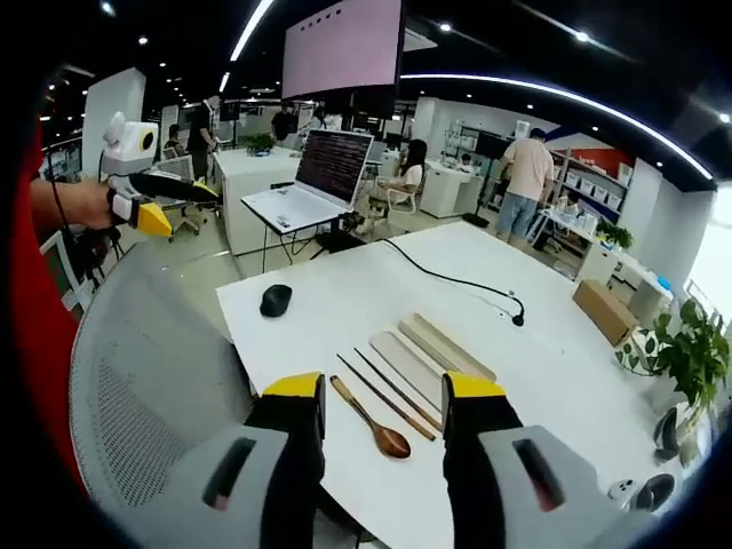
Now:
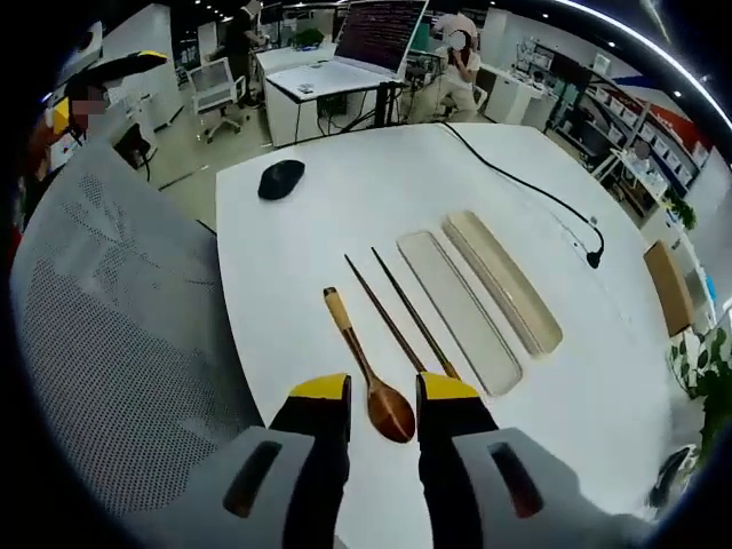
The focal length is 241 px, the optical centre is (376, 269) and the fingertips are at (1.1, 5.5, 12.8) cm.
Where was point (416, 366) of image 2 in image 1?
[402, 415]
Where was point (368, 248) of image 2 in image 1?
[352, 348]
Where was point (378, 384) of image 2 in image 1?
[379, 427]
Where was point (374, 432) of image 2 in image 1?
[385, 457]
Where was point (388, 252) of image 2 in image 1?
[365, 349]
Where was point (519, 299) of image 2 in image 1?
[461, 363]
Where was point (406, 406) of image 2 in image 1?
[401, 437]
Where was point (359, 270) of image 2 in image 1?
[349, 363]
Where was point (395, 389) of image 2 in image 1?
[391, 428]
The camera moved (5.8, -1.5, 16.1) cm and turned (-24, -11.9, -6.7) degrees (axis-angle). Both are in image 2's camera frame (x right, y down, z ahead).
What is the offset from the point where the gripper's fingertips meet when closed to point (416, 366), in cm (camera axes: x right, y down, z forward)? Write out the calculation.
Match in image 1: (402, 415)
Lens distortion: too large to triangulate
Estimated depth ≈ 24.9 cm
Right of the camera ≈ 4.4 cm
Down from the camera ≈ 10.7 cm
From the fingertips = (right, down, depth) - fingertips = (4.4, 10.7, 24.9) - (1.1, 5.5, 12.8) = (3.3, 5.2, 12.1) cm
Between the fingers? no
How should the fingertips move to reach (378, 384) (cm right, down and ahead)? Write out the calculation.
Match in image 1: (379, 427)
Lens distortion: too large to triangulate
Estimated depth ≈ 22.8 cm
Right of the camera ≈ 0.2 cm
Down from the camera ≈ 11.8 cm
From the fingertips = (right, down, depth) - fingertips = (0.2, 11.8, 22.8) - (1.1, 5.5, 12.8) = (-0.9, 6.3, 10.0) cm
Between the fingers? no
